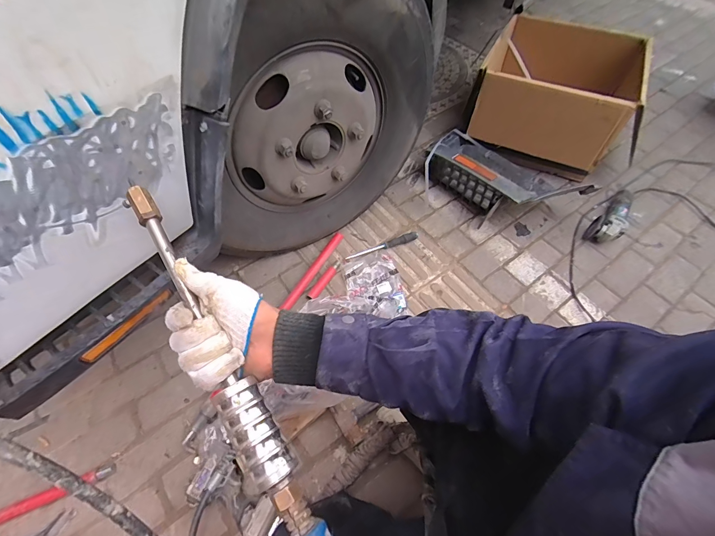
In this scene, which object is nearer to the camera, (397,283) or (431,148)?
(397,283)

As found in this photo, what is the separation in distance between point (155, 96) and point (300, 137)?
15.51 inches

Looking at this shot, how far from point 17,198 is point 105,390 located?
746 mm

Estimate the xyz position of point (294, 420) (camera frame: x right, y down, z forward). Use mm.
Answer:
(-150, 366, 816)

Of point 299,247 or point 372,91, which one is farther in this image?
point 299,247

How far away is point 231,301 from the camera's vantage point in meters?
0.352

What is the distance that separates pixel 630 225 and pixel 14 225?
1.494m

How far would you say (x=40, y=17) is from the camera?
295mm

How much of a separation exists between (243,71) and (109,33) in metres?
0.327

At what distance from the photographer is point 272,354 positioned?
0.356 meters

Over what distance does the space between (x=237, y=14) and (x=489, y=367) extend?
0.478 m

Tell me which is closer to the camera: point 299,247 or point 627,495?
point 627,495

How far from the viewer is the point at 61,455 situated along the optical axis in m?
0.820

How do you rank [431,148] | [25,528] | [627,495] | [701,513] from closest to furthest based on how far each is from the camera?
[701,513] < [627,495] < [25,528] < [431,148]

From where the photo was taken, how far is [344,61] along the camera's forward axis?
2.382 feet

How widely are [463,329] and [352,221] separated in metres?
0.854

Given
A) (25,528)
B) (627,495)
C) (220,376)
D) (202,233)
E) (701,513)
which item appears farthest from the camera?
(25,528)

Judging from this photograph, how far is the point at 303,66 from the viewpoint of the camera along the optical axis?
0.686 m

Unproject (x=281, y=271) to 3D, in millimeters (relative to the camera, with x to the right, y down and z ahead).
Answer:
(-245, 13, 1086)

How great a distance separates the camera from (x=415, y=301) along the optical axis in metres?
1.022

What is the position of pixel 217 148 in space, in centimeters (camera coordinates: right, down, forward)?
(-20.0, -17.1, 48.5)

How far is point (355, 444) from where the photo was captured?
79.3 centimetres

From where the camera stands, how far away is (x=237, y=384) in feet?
1.132
